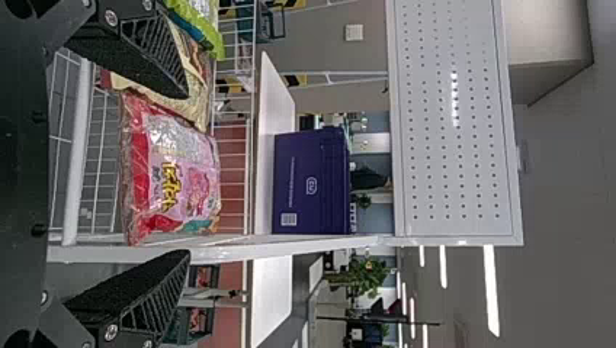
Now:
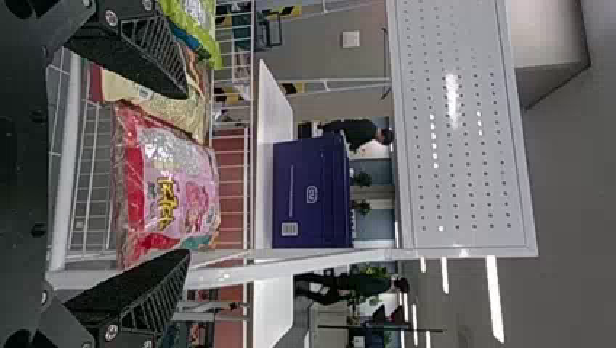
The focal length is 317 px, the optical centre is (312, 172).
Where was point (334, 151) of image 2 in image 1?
[335, 144]
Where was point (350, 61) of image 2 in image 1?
[353, 54]
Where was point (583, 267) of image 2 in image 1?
[579, 263]
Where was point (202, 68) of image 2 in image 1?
[205, 59]
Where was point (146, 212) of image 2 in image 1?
[150, 194]
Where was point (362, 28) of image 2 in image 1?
[366, 21]
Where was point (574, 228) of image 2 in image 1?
[572, 225]
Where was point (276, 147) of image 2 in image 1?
[277, 138]
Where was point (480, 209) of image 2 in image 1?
[469, 200]
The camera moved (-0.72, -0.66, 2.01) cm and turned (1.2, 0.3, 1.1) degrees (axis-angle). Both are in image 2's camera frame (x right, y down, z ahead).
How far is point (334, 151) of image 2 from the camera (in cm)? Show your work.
Same point in image 1: (335, 144)
Lens distortion: small
Without the rotation = (335, 144) rotated by (-1.2, -0.3, -1.1) degrees = (333, 150)
Parallax in x = 333 − 334 = -1 px, too small to triangulate
Depth by eye ≈ 136.5 cm
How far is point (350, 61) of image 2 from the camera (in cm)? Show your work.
Same point in image 1: (353, 54)
Lens distortion: small
Without the rotation = (353, 54) rotated by (-1.2, -0.3, -1.1) degrees = (349, 61)
Parallax in x = 349 − 350 = -1 px, too small to triangulate
Depth by eye ≈ 233.1 cm
